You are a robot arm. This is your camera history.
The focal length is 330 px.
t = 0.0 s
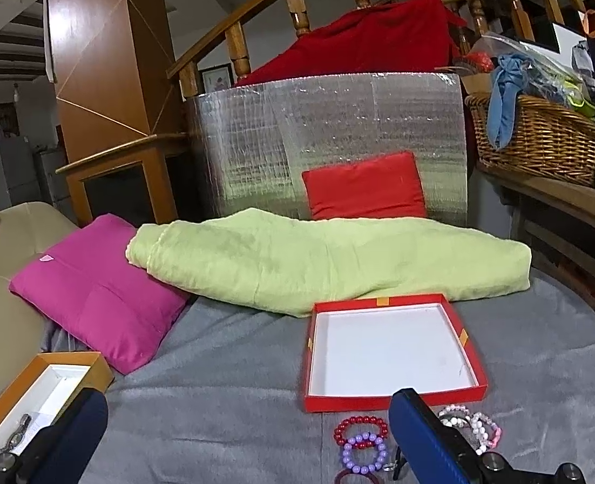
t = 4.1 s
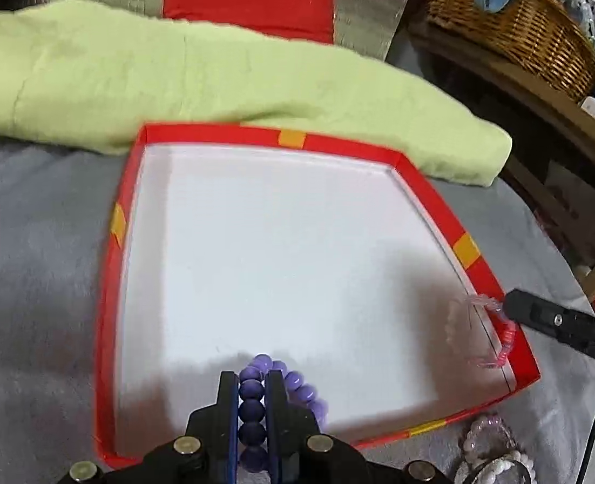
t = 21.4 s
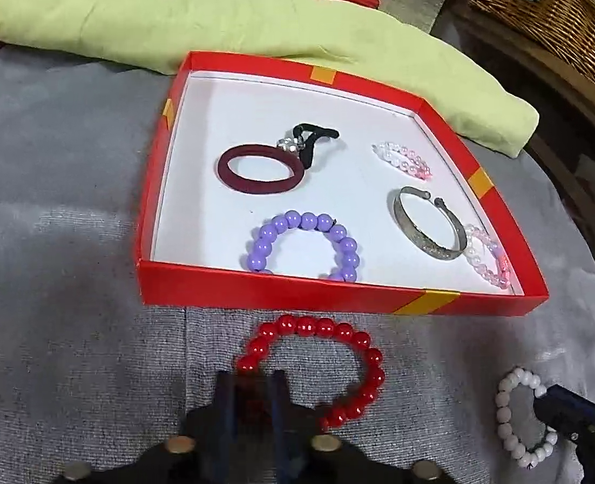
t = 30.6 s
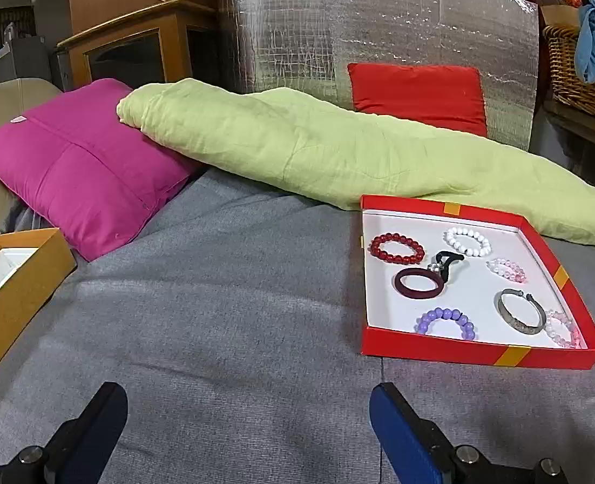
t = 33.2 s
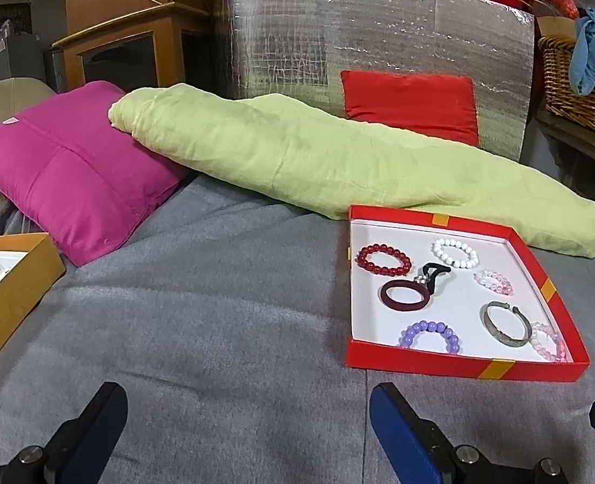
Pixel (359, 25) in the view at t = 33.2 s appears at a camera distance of 861 millimeters.
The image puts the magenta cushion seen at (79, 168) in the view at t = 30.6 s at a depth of 410 millimeters.
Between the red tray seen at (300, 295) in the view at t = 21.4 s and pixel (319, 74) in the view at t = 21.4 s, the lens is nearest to the red tray seen at (300, 295) in the view at t = 21.4 s.
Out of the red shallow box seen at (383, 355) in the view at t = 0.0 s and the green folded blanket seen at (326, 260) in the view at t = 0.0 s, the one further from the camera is the green folded blanket.
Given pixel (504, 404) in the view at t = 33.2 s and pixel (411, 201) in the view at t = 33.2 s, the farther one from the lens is pixel (411, 201) in the view at t = 33.2 s.
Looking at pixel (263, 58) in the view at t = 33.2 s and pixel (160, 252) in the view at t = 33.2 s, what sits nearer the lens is pixel (160, 252) in the view at t = 33.2 s.
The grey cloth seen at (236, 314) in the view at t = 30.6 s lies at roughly 298 millimeters from the camera.
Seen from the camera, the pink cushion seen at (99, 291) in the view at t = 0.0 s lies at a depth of 593 millimeters.
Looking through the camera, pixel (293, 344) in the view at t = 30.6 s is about 268 millimeters away.
